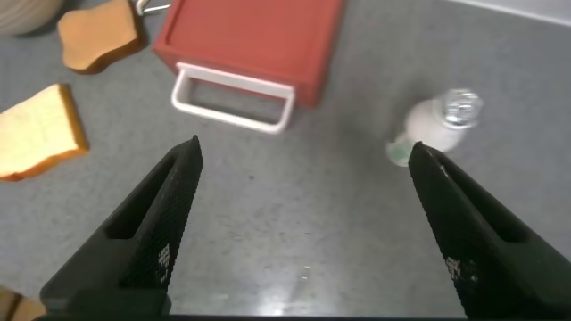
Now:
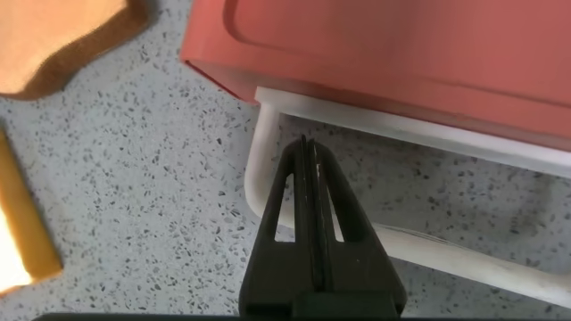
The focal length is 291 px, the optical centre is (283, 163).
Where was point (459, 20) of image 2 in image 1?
[225, 42]
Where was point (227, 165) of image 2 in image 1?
[171, 104]
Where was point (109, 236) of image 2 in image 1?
[113, 135]
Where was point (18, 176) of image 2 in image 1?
[73, 109]
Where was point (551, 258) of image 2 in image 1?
[293, 137]
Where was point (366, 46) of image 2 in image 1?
[202, 48]
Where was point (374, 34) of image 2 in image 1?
[204, 45]
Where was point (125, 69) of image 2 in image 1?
[131, 64]
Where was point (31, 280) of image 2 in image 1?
[77, 148]
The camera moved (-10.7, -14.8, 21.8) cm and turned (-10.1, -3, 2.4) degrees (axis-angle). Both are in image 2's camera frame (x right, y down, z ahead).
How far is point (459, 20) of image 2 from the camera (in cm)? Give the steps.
Match in image 1: (225, 42)
Lens distortion: small
Corrected for the turn = (225, 42) rotated by (10.1, 3, -2.4) degrees = (229, -19)
Shift in x = 229 - 459 = -230 px
Pixels from centre = 229 - 283 = -54 px
Depth = (focal length × move right - pixels from centre × move ahead) / shift = (291 × (-10.7) - (-54) × 21.8) / (-230) = (-3113.7 - (-1177.2)) / (-230) = -1936.5 / (-230) = 8.4 cm
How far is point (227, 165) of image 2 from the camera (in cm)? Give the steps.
Match in image 1: (171, 104)
Lens distortion: small
Corrected for the turn = (171, 104) rotated by (10.1, 3, -2.4) degrees = (179, 54)
Shift in y = 54 - 165 = -111 px
Pixels from centre = 54 - 163 = -109 px
Depth = (focal length × move down - pixels from centre × move ahead) / shift = (291 × (-14.8) - (-109) × 21.8) / (-111) = (-4306.8 - (-2376.2)) / (-111) = -1930.6 / (-111) = 17.4 cm
